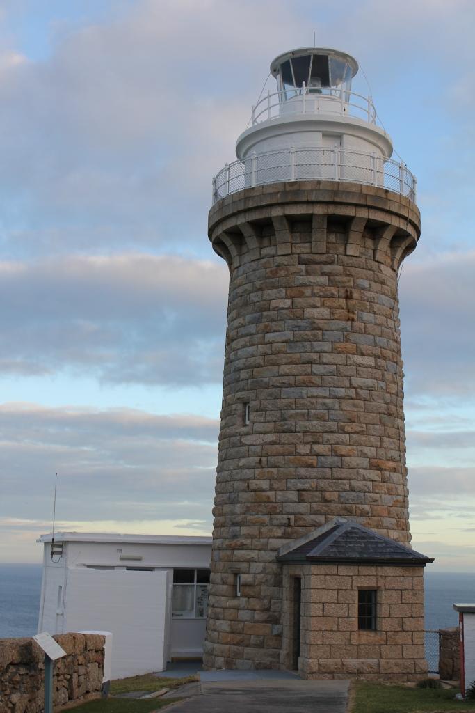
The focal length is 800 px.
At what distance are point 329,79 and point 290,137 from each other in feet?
7.44

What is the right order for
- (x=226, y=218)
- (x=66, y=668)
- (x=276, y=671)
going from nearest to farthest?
(x=66, y=668) < (x=276, y=671) < (x=226, y=218)

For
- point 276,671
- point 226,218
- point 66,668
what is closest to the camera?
point 66,668

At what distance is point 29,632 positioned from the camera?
2894 inches

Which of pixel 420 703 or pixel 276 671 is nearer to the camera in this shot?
pixel 420 703

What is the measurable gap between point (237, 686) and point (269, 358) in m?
6.85

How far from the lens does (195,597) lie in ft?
71.7

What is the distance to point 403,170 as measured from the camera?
18.6 metres

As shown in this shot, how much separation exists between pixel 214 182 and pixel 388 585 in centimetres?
1031

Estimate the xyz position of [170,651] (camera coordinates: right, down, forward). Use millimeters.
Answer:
(-1744, 7695, 21031)

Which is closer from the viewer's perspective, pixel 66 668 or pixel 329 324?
pixel 66 668

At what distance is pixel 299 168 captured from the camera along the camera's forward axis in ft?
59.4

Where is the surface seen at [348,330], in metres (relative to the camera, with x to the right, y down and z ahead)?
(2.41, -0.57, 17.56)

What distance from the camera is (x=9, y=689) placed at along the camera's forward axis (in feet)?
33.0

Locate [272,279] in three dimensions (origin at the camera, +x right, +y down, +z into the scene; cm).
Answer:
(78, -172, 1797)

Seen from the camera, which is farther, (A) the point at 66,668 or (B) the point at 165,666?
(B) the point at 165,666

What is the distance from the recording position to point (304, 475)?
659 inches

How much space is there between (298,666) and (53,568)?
9.51 metres

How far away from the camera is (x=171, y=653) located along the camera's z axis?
21.0m

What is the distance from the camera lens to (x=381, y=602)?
1474cm

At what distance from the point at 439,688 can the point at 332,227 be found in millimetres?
9604

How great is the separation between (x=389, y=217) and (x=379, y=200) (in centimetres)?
52

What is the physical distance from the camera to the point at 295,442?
666 inches
